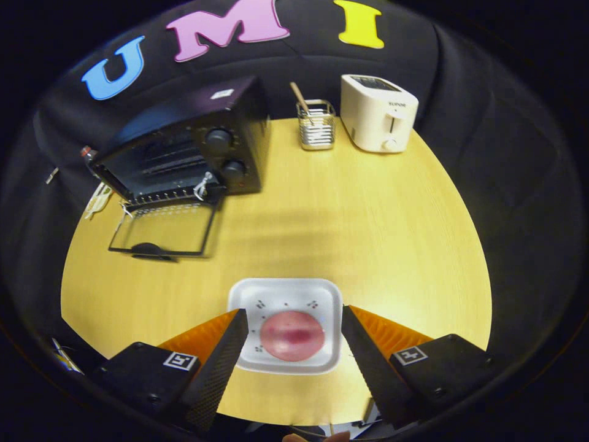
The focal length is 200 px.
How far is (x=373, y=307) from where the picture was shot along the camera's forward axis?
0.237 metres

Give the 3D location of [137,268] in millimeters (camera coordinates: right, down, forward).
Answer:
(-315, 105, 303)

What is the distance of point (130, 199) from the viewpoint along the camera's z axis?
0.348 metres

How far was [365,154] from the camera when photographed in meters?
0.396

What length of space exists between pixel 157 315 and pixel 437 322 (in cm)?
45.4

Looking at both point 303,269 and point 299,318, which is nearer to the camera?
point 299,318

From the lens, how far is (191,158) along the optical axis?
40.3 cm

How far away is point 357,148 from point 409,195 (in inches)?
6.64

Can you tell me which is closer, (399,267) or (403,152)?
(399,267)

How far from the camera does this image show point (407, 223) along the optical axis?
29.9 centimetres

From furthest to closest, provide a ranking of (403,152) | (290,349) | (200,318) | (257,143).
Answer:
1. (403,152)
2. (257,143)
3. (200,318)
4. (290,349)

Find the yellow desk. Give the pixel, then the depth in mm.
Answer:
(388, 233), 294 mm

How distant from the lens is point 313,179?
368 millimetres

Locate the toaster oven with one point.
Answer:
[184, 148]

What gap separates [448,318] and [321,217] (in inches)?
11.41

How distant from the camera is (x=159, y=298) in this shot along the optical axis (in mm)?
268

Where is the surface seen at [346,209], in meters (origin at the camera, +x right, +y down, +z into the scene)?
(0.086, -0.023, 0.326)

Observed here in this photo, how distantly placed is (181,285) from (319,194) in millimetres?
297

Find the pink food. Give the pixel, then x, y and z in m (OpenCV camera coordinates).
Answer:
[292,334], at (-0.003, 0.163, 0.214)

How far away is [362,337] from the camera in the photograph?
9.5 centimetres
